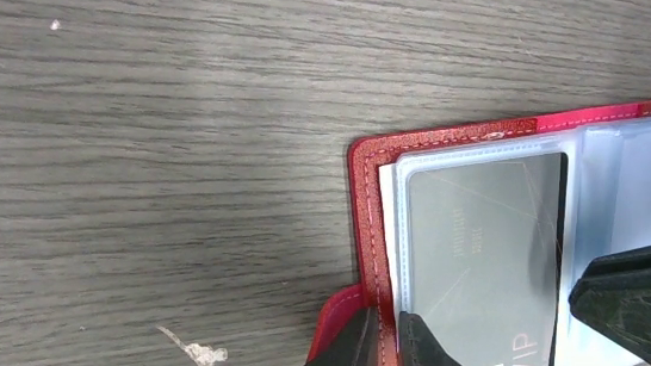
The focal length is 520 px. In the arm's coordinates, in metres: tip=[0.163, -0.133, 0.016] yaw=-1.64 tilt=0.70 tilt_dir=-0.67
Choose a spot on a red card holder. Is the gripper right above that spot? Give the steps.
Red card holder: pixel (374, 152)
Going straight down, the gripper lands at: (373, 312)
Error right in the image ~ -0.001 m
Error up in the image ~ 0.048 m
Image right, in the arm's axes = (cos(yaw), sin(yaw)) = (cos(-1.64), sin(-1.64)) = (-0.069, -0.998)
Image up, in the arm's axes = (-sin(yaw), cos(yaw)) = (0.998, -0.069)
Move = error right * image right + error up * image up = -0.001 * (-0.069, -0.998) + 0.048 * (0.998, -0.069) = (0.048, -0.002) m
New position = tip + move = (0.163, -0.133) + (0.048, -0.002) = (0.211, -0.135) m
Length of the move = sqrt(0.048**2 + (-0.002)**2) = 0.048 m
Lined up (within 0.02 m)? 0.048 >= 0.02, so no
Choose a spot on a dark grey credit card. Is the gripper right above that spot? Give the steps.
Dark grey credit card: pixel (488, 205)
Going straight down, the gripper lands at: (373, 312)
Error right in the image ~ 0.033 m
Error up in the image ~ 0.031 m
Image right, in the arm's axes = (cos(yaw), sin(yaw)) = (cos(-1.64), sin(-1.64)) = (-0.069, -0.998)
Image up, in the arm's axes = (-sin(yaw), cos(yaw)) = (0.998, -0.069)
Move = error right * image right + error up * image up = 0.033 * (-0.069, -0.998) + 0.031 * (0.998, -0.069) = (0.029, -0.035) m
New position = tip + move = (0.163, -0.133) + (0.029, -0.035) = (0.192, -0.168) m
Length of the move = sqrt(0.029**2 + (-0.035)**2) = 0.045 m
Lined up (within 0.02 m)? 0.045 >= 0.02, so no
